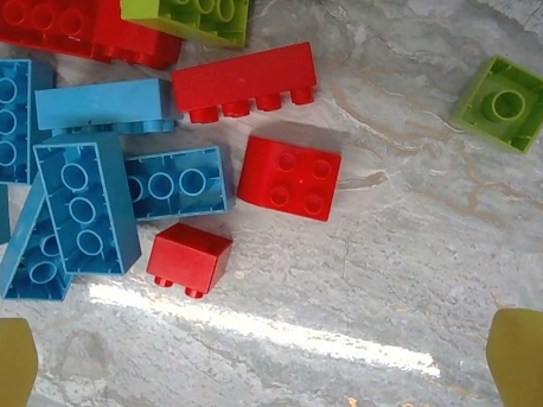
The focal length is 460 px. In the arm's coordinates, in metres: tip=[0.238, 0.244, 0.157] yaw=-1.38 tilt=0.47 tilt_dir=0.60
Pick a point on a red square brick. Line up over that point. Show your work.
Red square brick: pixel (289, 177)
Spot straight below the gripper: (315, 226)
Error right in the image ≈ -0.010 m
Error up in the image ≈ 0.026 m
Image right, in the arm's axes = (cos(yaw), sin(yaw)) = (cos(-1.38), sin(-1.38)) = (0.190, -0.982)
Image up, in the arm's axes = (-sin(yaw), cos(yaw)) = (0.982, 0.190)
Move = error right × image right + error up × image up = -0.010 × (0.190, -0.982) + 0.026 × (0.982, 0.190) = (0.024, 0.015) m
New position = tip + move = (0.238, 0.244) + (0.024, 0.015) = (0.262, 0.259) m
Distance to move = √(0.024² + 0.015²) = 0.028 m
Lined up before moving (within 0.02 m)? 0.028 ≥ 0.02, so no
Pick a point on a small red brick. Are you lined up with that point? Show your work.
Small red brick: pixel (187, 259)
Spot straight below the gripper: (315, 226)
Error right in the image ≈ -0.056 m
Error up in the image ≈ -0.011 m
Image right, in the arm's axes = (cos(yaw), sin(yaw)) = (cos(-1.38), sin(-1.38)) = (0.190, -0.982)
Image up, in the arm's axes = (-sin(yaw), cos(yaw)) = (0.982, 0.190)
Move = error right × image right + error up × image up = -0.056 × (0.190, -0.982) + (-0.011) × (0.982, 0.190) = (-0.021, 0.053) m
New position = tip + move = (0.238, 0.244) + (-0.021, 0.053) = (0.217, 0.297) m
Distance to move = √((-0.021)² + 0.053²) = 0.057 m
Lined up (within 0.02 m)? 0.057 ≥ 0.02, so no
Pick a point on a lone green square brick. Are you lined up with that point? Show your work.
Lone green square brick: pixel (508, 102)
Spot straight below the gripper: (315, 226)
Error right in the image ≈ 0.085 m
Error up in the image ≈ 0.057 m
Image right, in the arm's axes = (cos(yaw), sin(yaw)) = (cos(-1.38), sin(-1.38)) = (0.190, -0.982)
Image up, in the arm's axes = (-sin(yaw), cos(yaw)) = (0.982, 0.190)
Move = error right × image right + error up × image up = 0.085 × (0.190, -0.982) + 0.057 × (0.982, 0.190) = (0.072, -0.073) m
New position = tip + move = (0.238, 0.244) + (0.072, -0.073) = (0.310, 0.171) m
Distance to move = √(0.072² + (-0.073)²) = 0.103 m
Lined up (within 0.02 m)? 0.103 ≥ 0.02, so no
